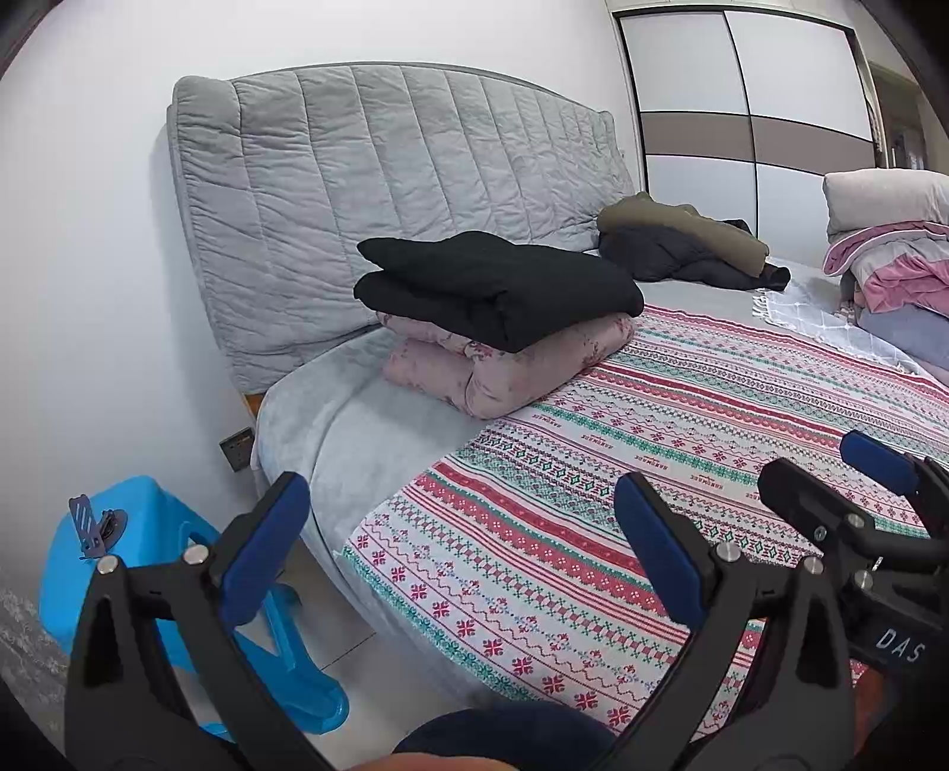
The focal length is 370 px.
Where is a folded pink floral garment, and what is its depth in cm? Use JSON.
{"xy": [510, 362], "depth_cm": 42.0}
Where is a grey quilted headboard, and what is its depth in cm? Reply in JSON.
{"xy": [386, 190], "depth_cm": 65.9}
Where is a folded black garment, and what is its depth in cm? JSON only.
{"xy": [505, 285], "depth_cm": 34.4}
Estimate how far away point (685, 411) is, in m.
0.419
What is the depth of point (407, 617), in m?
0.271
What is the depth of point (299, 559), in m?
0.771
